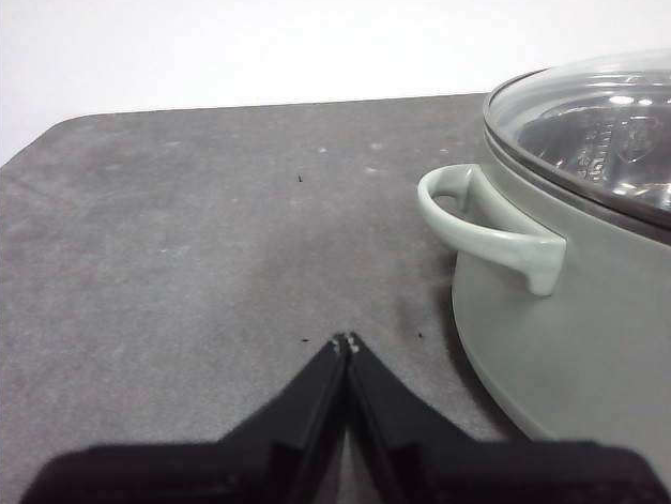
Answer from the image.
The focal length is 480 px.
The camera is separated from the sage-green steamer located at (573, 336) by 180 millimeters.
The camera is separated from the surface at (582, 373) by 181 millimeters.
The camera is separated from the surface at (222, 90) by 740 millimeters.
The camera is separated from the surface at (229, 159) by 573 millimeters.
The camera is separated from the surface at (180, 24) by 688 millimeters.
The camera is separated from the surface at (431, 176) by 217 millimeters.
